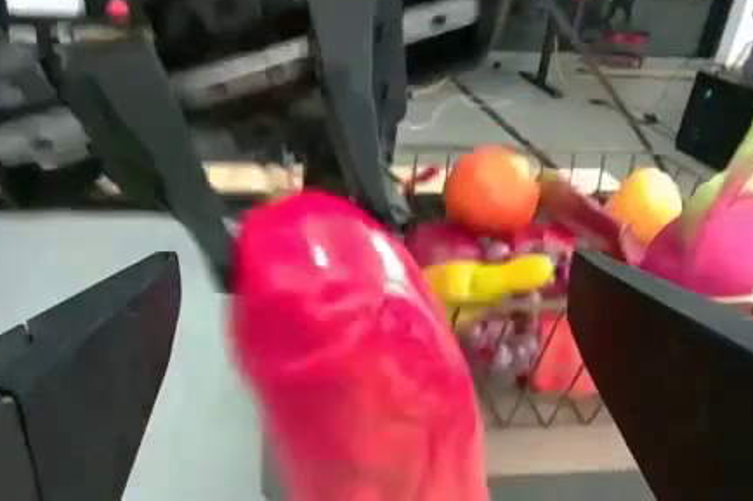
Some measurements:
toward the pink dragon fruit @ column 752, row 250, the camera-relative depth direction for the red toy @ column 353, row 345: farther
Compared with the jaws, the pink dragon fruit @ column 752, row 250 is further to the right in the image.
With respect to the red toy @ column 353, row 345, the pink dragon fruit @ column 752, row 250 is positioned to the right in the frame.
